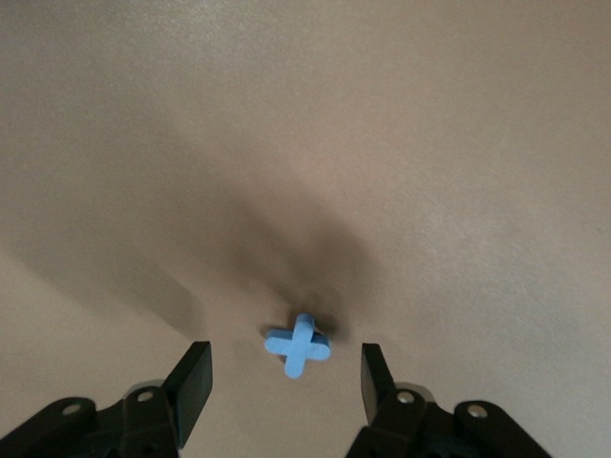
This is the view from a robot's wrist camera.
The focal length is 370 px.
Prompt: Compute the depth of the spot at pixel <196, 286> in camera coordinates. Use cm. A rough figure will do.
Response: 17cm.

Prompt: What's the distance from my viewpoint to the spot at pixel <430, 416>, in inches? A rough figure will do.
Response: 4in.

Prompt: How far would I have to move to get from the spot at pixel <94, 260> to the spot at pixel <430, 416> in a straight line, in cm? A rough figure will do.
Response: 15cm.

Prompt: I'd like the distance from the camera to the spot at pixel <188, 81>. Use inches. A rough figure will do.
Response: 6in.

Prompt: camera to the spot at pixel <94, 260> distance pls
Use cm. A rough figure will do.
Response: 17cm.

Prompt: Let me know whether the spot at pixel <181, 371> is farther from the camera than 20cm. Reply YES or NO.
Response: NO.

